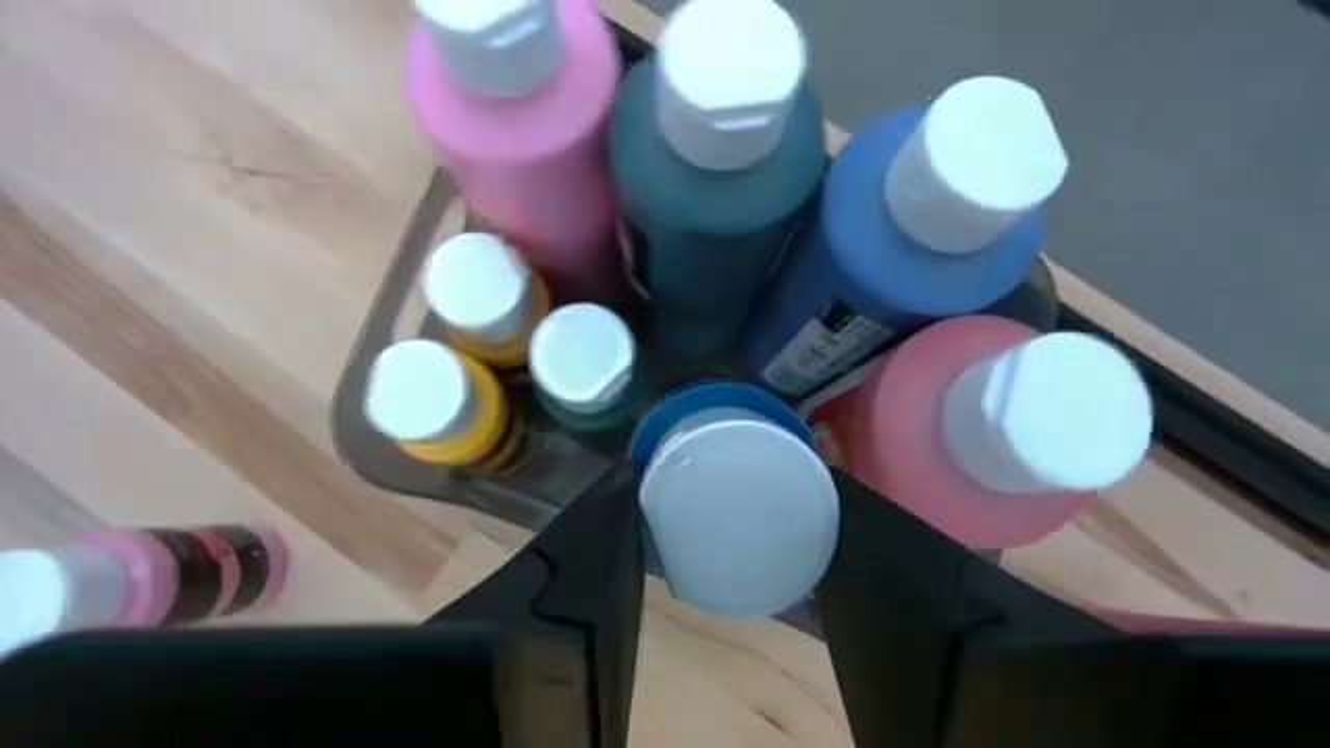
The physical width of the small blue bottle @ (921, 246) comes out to 4.4 centimeters.
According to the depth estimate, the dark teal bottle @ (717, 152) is 13.9 centimeters from the camera.
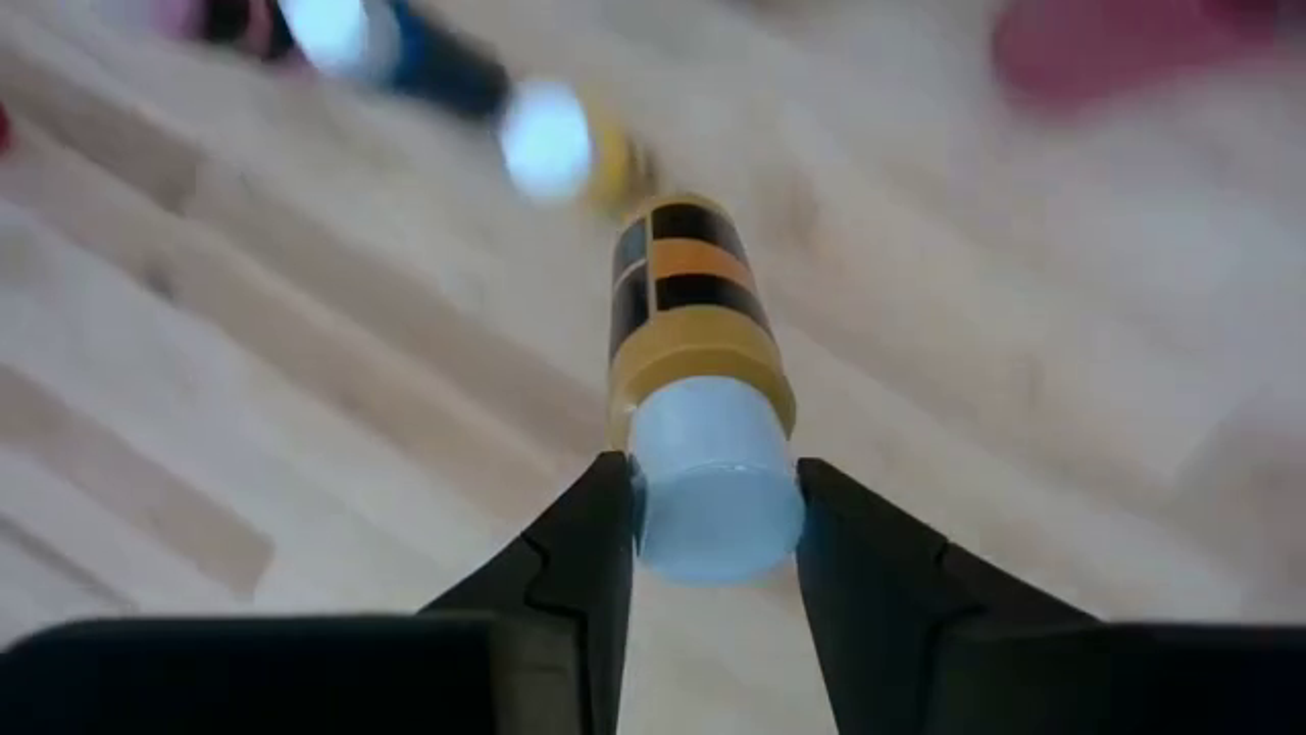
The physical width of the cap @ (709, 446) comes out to 2.2 centimeters.
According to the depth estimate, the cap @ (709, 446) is 9.6 centimeters from the camera.
